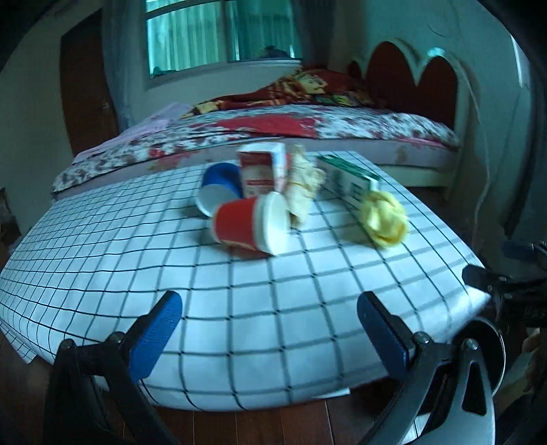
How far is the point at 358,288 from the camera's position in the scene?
0.641 ft

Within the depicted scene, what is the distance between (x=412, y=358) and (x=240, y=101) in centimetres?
167.0

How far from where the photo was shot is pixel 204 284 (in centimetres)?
21.9

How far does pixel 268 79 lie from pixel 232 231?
6.491 ft

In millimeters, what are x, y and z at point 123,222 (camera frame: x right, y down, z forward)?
(-281, -21, 340)

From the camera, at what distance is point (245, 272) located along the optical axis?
22.9 centimetres

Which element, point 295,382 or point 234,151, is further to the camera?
point 234,151

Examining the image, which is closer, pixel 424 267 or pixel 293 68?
pixel 424 267

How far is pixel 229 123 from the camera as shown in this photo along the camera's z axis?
1.965ft

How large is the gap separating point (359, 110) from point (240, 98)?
879 millimetres

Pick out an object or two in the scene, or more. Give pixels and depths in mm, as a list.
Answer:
- crumpled beige wrapper (302, 184): 273 mm
- yellow paper ball (387, 218): 216 mm
- red-and-white carton (263, 168): 246 mm
- red paper cup (249, 226): 215 mm
- green-and-white box (348, 177): 303 mm
- blue cup (218, 184): 275 mm

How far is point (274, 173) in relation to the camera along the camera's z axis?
24.8cm

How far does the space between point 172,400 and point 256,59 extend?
2.293 m

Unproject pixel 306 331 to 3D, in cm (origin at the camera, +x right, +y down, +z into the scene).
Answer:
(3.4, 8.6, 16.7)

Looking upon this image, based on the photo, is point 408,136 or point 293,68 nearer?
point 408,136

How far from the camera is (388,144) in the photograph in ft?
2.010

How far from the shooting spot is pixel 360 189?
11.30 inches

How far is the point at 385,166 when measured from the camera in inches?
26.52
